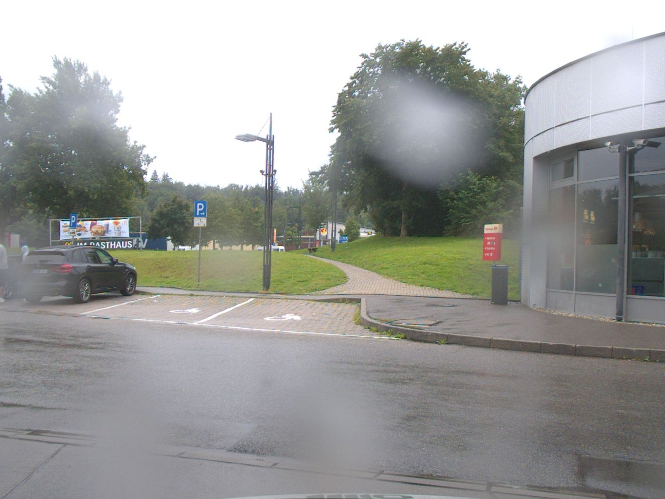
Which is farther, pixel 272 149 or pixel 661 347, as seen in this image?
pixel 272 149

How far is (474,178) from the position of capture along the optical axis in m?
40.9

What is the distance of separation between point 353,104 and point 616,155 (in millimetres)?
30560

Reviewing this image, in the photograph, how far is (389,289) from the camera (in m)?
21.9

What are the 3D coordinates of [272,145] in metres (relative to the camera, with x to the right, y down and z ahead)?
(-2.09, -3.43, 23.10)

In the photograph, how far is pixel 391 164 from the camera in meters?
45.7

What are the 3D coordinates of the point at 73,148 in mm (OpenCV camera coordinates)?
(-21917, -8122, 56428)

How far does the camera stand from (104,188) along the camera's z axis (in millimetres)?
50701

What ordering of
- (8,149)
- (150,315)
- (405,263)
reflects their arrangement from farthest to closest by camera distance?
(8,149), (405,263), (150,315)

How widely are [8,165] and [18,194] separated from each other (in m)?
2.94

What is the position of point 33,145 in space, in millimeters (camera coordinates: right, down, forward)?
(-22171, -7347, 49468)

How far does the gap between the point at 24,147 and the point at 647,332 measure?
51476 mm

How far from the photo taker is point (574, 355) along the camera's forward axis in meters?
10.1

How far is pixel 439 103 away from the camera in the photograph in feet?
136

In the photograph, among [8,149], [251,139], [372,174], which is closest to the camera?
[251,139]

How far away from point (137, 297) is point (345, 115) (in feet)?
82.4

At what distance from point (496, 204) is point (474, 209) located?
1.35 metres

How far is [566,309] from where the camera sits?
1597 centimetres

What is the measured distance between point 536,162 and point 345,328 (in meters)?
7.05

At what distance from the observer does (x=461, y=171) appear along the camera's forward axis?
144ft

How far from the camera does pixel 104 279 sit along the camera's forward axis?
21.2 meters

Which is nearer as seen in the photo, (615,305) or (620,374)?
(620,374)

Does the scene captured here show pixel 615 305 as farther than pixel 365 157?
No
